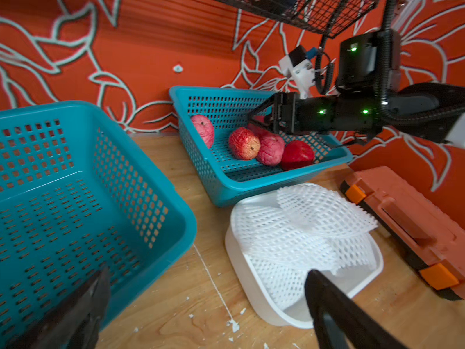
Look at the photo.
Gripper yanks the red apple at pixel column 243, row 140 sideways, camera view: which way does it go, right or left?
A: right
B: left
B
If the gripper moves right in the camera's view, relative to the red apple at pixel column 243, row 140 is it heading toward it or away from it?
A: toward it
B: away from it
A
